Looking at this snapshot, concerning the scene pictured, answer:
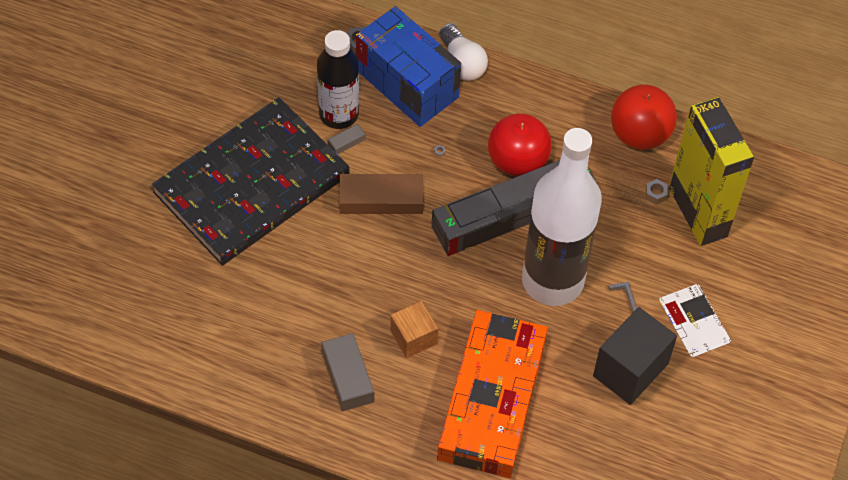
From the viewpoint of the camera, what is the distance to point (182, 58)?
234.3 centimetres

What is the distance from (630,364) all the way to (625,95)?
378mm

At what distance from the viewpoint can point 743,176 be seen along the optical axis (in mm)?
2103

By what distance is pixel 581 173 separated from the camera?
77.37 inches

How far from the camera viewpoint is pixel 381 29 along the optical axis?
227.9cm

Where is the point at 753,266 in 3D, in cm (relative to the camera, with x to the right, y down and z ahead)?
(40.1, 3.2, 220.7)

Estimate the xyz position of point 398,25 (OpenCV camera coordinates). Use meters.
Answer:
(-0.032, -0.270, 2.283)

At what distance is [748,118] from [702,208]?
4.007ft

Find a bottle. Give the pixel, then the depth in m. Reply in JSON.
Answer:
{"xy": [562, 225], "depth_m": 2.013}

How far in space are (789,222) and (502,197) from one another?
0.360 meters

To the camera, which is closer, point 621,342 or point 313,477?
point 621,342

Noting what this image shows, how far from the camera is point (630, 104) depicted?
2238mm

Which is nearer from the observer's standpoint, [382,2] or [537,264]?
[537,264]

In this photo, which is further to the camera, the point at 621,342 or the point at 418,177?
the point at 418,177

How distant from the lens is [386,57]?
7.404 feet

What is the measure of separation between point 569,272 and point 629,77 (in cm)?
134.8

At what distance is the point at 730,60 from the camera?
3417mm

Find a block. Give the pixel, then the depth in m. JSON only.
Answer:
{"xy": [414, 329], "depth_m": 2.104}

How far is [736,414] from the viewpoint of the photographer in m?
2.105
